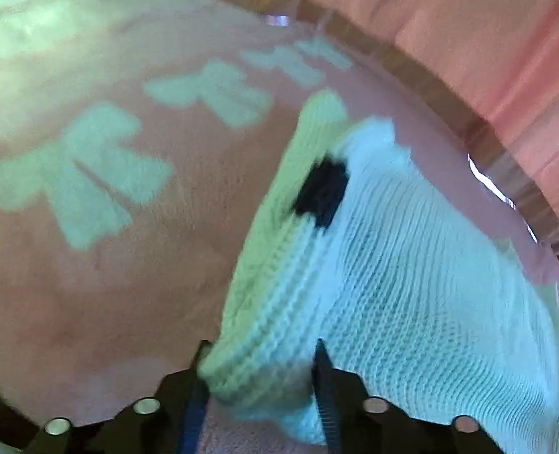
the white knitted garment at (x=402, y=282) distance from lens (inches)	7
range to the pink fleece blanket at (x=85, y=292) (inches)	5
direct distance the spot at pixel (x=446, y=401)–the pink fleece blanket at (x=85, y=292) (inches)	9
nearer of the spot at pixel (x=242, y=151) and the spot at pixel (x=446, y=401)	spot at pixel (x=446, y=401)
